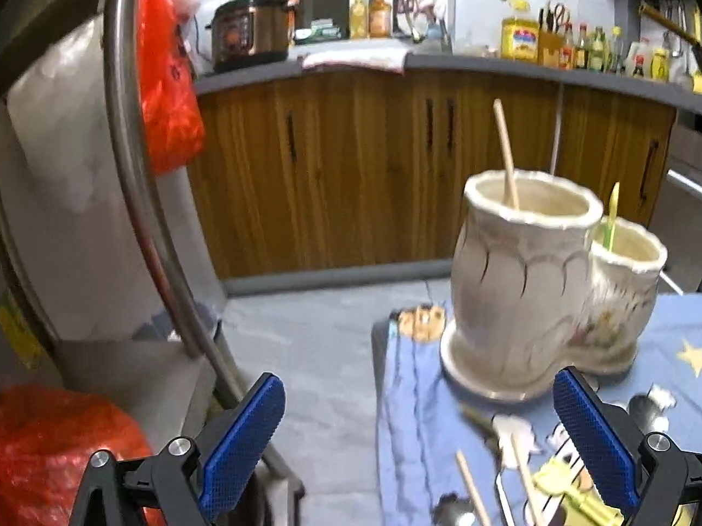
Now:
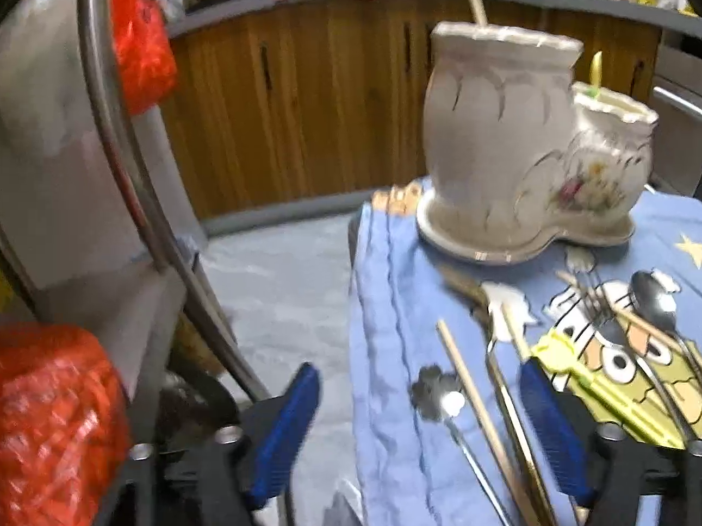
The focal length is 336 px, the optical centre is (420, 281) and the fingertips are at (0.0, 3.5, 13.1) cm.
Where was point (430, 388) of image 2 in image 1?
[448, 510]
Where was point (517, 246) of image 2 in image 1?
[529, 383]
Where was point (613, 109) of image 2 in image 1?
[625, 261]
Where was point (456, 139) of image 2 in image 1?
[481, 303]
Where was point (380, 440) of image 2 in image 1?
out of view
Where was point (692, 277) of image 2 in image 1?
[689, 388]
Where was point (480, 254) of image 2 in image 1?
[496, 393]
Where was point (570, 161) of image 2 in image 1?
[581, 317]
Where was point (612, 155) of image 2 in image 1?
[621, 302]
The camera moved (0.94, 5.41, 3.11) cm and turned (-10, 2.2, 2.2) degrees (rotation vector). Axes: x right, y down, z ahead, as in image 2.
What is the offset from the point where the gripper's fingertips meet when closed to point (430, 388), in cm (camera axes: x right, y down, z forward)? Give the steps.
Same point in image 1: (448, 510)
Lens distortion: too large to triangulate
Estimated depth ~ 15.9 cm
Right of the camera = (x - centre x) * depth / focal length = (430 - 420) * 15.9 / 336 = 0.5 cm
Down from the camera = (y - centre y) * depth / focal length = (388 - 281) * 15.9 / 336 = 5.1 cm
From the fingertips = (right, down, depth) - fingertips = (0.5, 5.1, 15.9) - (0.0, 3.5, 13.1) = (0.5, 1.6, 2.8) cm
Between the fingers? no
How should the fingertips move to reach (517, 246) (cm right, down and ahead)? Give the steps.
Same point in image 1: (529, 383)
Lens distortion: too large to triangulate
Estimated depth ~ 21.2 cm
Right of the camera ~ 6.3 cm
Down from the camera ~ -2.3 cm
From the fingertips = (right, down, depth) - fingertips = (6.3, -2.3, 21.2) - (0.0, 3.5, 13.1) = (6.3, -5.8, 8.1) cm
Between the fingers? no
